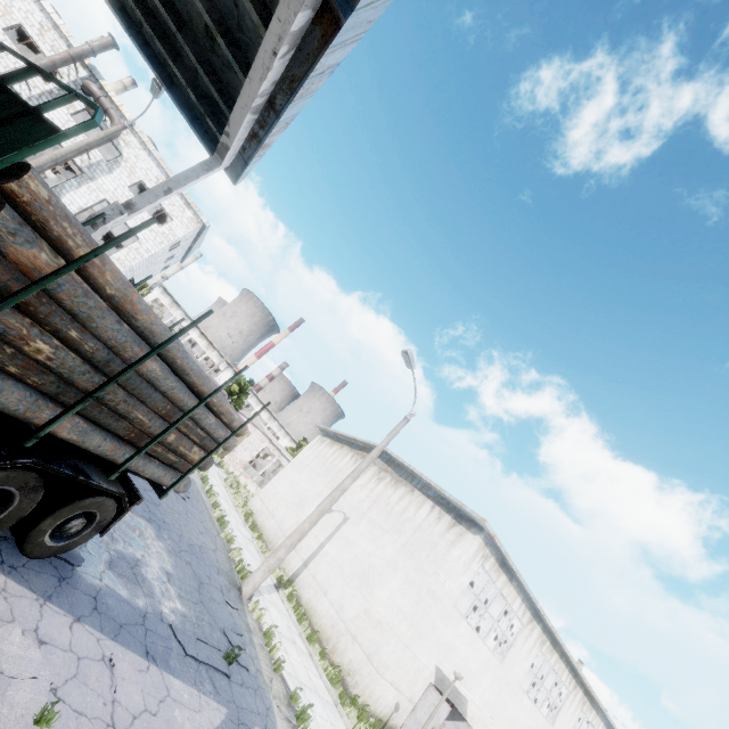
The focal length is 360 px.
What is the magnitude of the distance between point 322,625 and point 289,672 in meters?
5.94

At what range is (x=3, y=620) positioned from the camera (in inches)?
175

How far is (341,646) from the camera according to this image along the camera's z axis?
1477 cm

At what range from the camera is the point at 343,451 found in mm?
25656

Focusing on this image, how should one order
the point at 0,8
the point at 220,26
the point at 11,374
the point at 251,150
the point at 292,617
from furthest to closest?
the point at 0,8 → the point at 292,617 → the point at 251,150 → the point at 220,26 → the point at 11,374

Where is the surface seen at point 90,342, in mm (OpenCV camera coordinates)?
(-3191, -259, 4246)

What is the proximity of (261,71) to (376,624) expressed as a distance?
702 inches

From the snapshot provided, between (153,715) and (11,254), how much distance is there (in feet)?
20.8

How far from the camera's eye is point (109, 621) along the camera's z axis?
19.6 ft

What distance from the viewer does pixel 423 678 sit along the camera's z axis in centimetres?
1458

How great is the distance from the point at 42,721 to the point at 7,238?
4828 mm

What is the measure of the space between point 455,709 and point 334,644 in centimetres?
610

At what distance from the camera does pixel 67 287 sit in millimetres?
3590

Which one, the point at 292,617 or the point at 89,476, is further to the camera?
the point at 292,617

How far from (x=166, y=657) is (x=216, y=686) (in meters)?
1.35

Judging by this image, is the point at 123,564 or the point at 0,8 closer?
the point at 123,564

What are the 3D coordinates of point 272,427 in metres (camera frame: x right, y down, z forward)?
(-18.24, 12.57, 72.50)

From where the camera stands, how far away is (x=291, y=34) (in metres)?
5.36

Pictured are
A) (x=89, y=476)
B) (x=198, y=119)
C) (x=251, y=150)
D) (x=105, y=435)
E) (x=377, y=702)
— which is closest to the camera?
(x=105, y=435)

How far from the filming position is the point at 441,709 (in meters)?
14.0

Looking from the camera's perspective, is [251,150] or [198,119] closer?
[251,150]

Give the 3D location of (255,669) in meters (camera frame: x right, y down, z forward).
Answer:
(-2.67, 7.47, 8.94)

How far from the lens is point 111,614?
6129 mm
